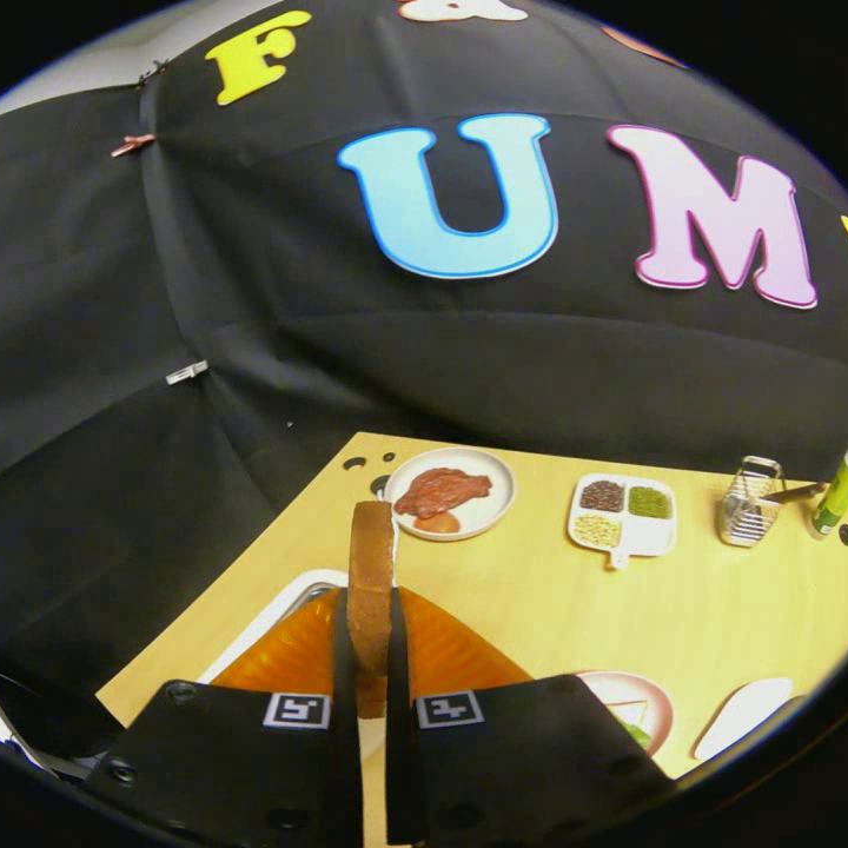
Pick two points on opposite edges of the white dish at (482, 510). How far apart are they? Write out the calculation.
Real size ≈ 20.4 cm
Opposite edges: (383, 494), (514, 494)
Size in the image = 514 - 383 = 131 px
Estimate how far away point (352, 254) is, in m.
0.604
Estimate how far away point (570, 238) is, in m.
0.430
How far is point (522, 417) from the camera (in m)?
0.660
